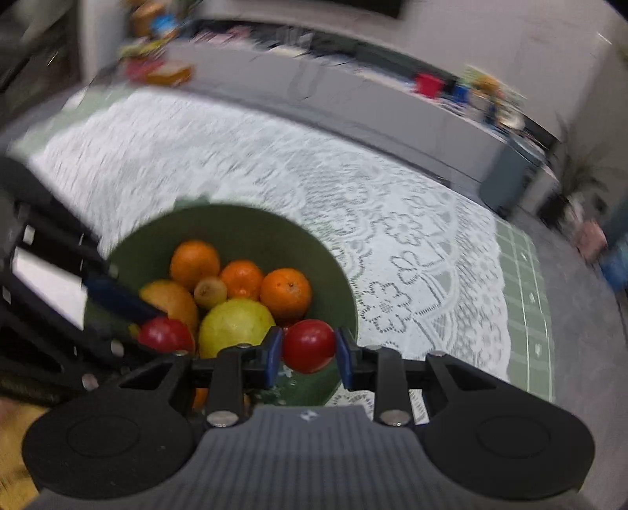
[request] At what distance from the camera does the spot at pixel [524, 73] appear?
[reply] around 110.5 cm
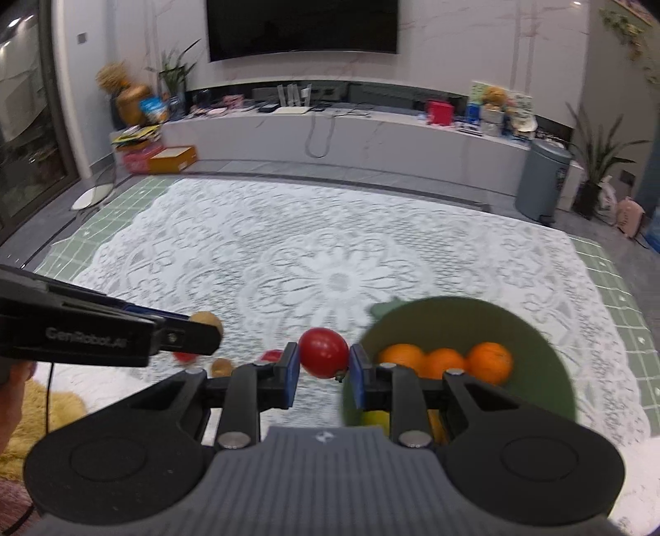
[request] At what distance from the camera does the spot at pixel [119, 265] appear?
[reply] around 43.8 cm
